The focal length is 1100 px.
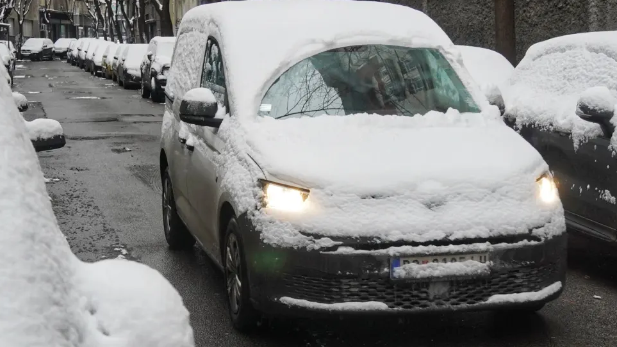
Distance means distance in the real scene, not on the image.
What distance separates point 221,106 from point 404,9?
5.16ft

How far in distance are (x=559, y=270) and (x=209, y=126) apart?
2.23 meters

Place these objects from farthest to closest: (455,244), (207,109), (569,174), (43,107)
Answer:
(43,107) > (569,174) > (207,109) > (455,244)

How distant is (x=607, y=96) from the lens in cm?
722

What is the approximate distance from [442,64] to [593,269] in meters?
2.09

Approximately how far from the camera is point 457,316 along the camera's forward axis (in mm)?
6376

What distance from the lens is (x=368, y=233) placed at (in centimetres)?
531

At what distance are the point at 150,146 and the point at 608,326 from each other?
11064 millimetres

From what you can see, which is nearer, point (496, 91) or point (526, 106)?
point (496, 91)

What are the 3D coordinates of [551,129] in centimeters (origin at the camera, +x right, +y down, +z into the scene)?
(177, -32, 806)

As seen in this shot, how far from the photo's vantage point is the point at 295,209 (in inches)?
215

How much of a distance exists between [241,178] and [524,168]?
1.49 meters

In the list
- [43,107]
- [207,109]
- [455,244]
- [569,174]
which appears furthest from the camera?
[43,107]

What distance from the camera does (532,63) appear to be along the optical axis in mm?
9033

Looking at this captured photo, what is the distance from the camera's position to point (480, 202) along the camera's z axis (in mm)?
5510

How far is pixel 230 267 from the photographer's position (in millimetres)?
6043

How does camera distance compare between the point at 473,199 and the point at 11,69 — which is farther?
the point at 11,69

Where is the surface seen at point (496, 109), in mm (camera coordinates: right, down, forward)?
(1131, -385, 6644)

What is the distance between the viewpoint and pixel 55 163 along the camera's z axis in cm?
1426

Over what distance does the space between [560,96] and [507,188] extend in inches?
114

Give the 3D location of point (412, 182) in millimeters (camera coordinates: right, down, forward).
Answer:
(516, 47, 5473)

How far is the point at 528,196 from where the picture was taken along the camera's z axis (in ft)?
18.6
